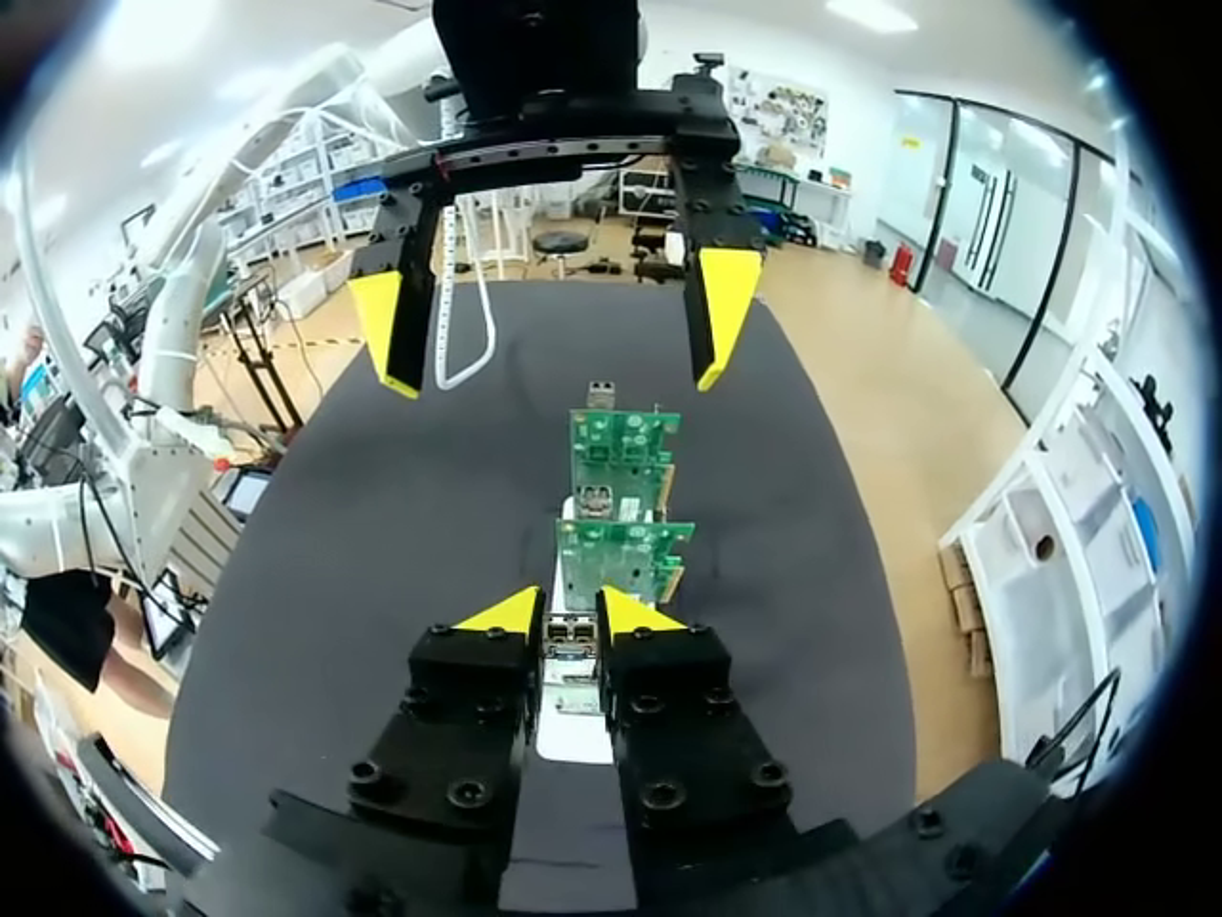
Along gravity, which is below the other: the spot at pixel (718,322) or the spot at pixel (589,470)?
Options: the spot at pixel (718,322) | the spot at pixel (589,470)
the spot at pixel (589,470)
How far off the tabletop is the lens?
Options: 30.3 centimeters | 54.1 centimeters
30.3 centimeters
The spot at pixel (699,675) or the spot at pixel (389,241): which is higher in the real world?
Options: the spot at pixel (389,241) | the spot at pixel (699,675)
the spot at pixel (389,241)
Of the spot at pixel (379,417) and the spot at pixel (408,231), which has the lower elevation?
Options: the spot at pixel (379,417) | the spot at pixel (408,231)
the spot at pixel (379,417)
